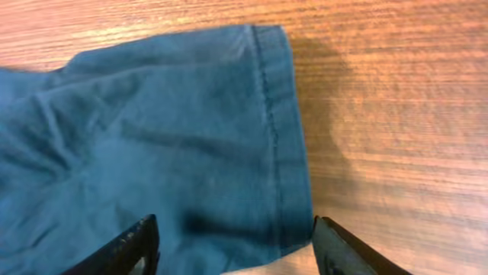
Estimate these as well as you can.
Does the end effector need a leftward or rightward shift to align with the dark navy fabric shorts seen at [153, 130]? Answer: I'm going with left.
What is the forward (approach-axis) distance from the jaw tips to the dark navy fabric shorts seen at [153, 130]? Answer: Around 0.055 metres forward.
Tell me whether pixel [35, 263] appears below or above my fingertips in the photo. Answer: Pixel [35, 263] appears below the fingertips in the photo.
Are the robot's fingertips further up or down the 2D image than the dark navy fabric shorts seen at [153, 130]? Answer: In the 2D image, the robot's fingertips appear further down.
